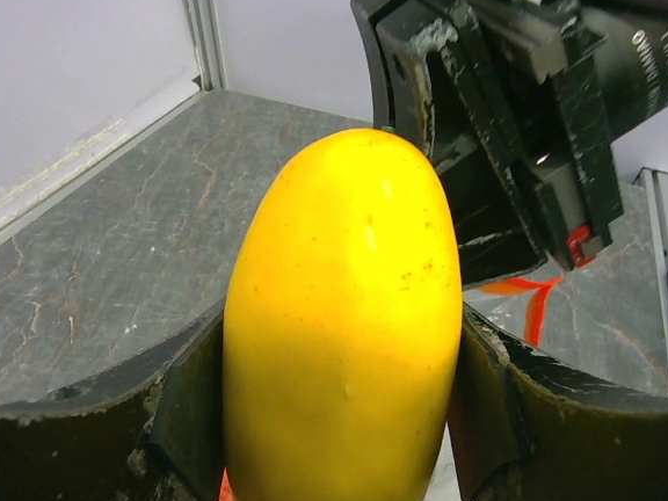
Query: What is the distance between the camera and the surface at x=534, y=63? Roughly is fine.
Result: ~4in.
Query: Is the surface at x=553, y=348 nearer the camera than the surface at x=565, y=477, or is it the reverse?
Result: The surface at x=565, y=477.
Query: What is the distance between the surface at x=565, y=477 and the surface at x=553, y=348, measured point to point? Roughly is fine.
Result: ~16in.
Query: Which of the surface at x=438, y=422 and the surface at x=627, y=230 is at the greater distance from the camera?
Result: The surface at x=627, y=230.
Query: The surface at x=438, y=422 from the surface at x=534, y=63, distance? Roughly is fine.
Result: ~3in.
Query: Tell me how far it is between the surface at x=357, y=261 and the surface at x=627, y=230. Roughly is fine.
Result: ~23in.
